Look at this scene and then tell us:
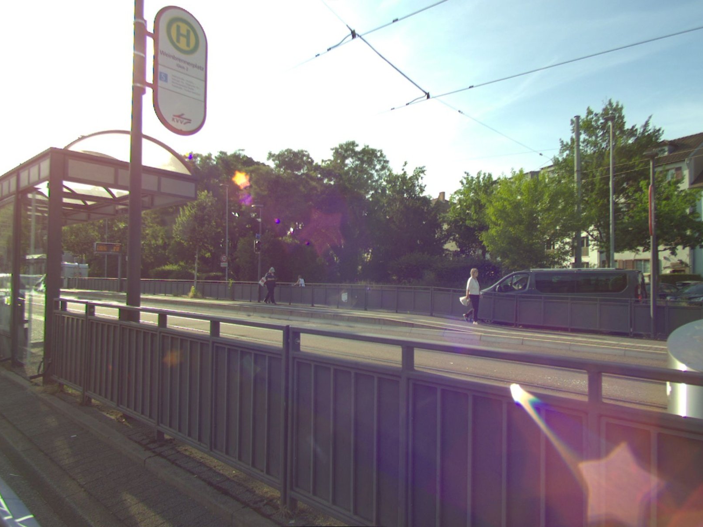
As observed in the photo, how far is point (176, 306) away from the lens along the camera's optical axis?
2020 centimetres

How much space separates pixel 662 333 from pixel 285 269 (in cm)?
2771

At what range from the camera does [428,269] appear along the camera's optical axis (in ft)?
94.8

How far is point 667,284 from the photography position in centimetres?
1231

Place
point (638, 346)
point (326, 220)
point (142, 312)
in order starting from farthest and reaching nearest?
point (326, 220) → point (142, 312) → point (638, 346)

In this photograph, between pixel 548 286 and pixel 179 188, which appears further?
pixel 548 286

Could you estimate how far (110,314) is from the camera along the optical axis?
17202 mm

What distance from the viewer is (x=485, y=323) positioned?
13.8 m

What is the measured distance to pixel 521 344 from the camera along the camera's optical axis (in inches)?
402

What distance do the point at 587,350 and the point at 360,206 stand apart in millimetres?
22328

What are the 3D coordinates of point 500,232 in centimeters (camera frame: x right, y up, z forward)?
(955, 197, 2846)

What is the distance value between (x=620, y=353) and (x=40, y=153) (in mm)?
10327

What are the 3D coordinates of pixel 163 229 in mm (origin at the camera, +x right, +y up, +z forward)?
(-18742, 3334, 42936)

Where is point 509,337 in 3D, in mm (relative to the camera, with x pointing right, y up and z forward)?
(3707, -1704, 10461)

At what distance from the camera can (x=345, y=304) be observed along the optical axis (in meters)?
17.4

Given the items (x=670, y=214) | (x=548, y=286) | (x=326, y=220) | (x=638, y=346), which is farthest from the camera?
(x=326, y=220)

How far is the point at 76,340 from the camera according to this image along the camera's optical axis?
780 cm

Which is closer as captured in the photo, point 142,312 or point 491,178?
point 142,312

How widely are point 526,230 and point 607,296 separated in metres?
11.4

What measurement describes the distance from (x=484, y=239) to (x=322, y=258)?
40.0 feet

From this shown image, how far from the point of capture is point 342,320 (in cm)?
1385

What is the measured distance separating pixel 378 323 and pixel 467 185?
77.2 feet

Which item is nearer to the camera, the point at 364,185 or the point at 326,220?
the point at 364,185
